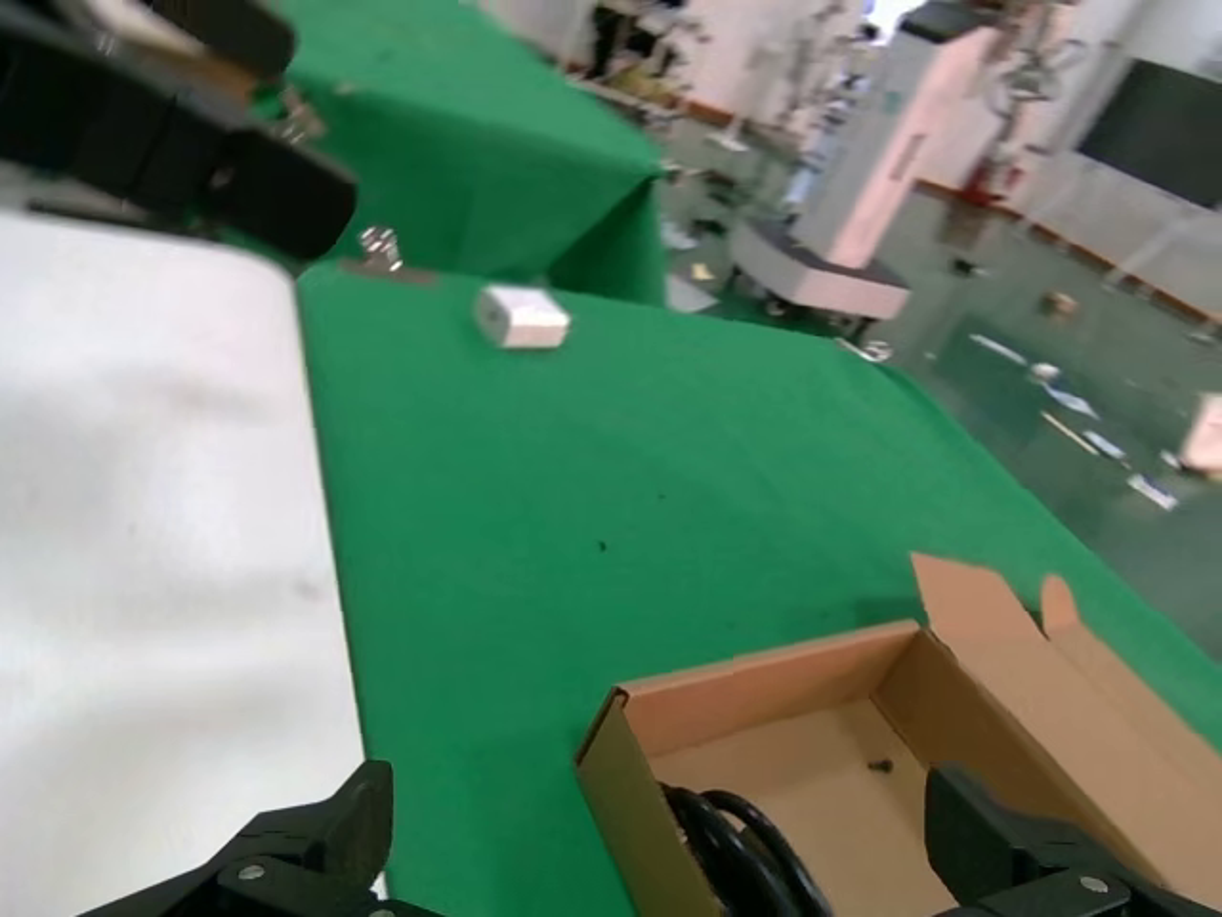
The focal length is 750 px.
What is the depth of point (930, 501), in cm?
59.2
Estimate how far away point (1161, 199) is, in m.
5.845
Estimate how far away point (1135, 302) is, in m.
6.196
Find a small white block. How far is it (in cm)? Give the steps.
Location: (524, 318)
Edges: (474, 317), (569, 317)
Span in pixels = 569 − 474 = 95 px
True span ≈ 7.1 cm
Depth = focal length × true span / span in pixels = 750 × 7.1 / 95 = 56.1 cm
